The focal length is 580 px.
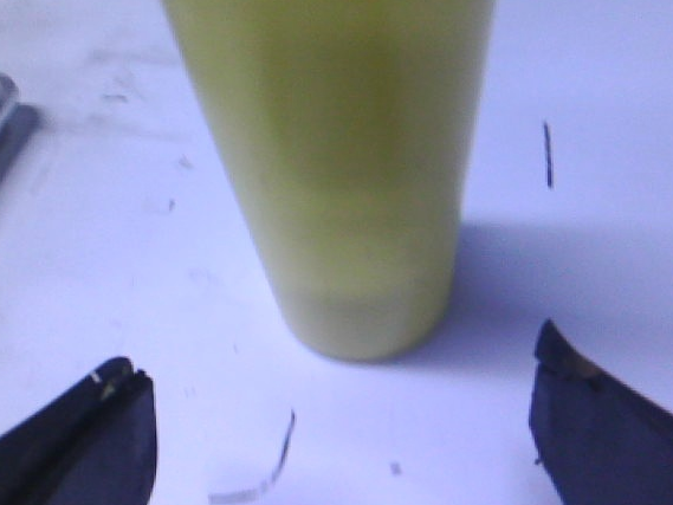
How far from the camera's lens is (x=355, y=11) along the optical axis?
85mm

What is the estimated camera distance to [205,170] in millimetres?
257

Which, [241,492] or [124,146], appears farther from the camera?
[124,146]

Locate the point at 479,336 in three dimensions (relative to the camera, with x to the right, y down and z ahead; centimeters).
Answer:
(4.8, 2.8, 19.8)

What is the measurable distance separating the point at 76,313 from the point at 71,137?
103 millimetres

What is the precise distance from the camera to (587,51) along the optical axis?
0.915 feet

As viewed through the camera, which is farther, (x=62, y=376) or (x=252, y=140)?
(x=62, y=376)

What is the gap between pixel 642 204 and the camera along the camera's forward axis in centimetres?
22.3

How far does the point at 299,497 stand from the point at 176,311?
0.265 feet

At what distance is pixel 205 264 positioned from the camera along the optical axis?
22.6 centimetres

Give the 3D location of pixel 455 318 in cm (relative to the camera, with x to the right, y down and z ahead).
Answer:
(4.1, 2.3, 20.2)

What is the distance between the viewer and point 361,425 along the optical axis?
0.604ft

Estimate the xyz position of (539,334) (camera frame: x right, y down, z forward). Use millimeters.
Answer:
(67, 27, 195)

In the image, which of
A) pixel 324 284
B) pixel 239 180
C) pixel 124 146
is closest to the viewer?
pixel 239 180

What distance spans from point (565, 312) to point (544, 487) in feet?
0.191

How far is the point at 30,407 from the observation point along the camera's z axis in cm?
19.9

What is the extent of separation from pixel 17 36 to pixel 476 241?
0.963 feet

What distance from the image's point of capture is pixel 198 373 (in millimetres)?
200

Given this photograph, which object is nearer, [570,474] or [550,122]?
[570,474]

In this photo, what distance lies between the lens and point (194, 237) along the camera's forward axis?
23.5 cm

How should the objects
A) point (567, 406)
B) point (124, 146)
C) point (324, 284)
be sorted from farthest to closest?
point (124, 146)
point (324, 284)
point (567, 406)

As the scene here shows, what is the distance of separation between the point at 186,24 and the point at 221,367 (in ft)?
0.426

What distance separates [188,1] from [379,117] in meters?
0.037
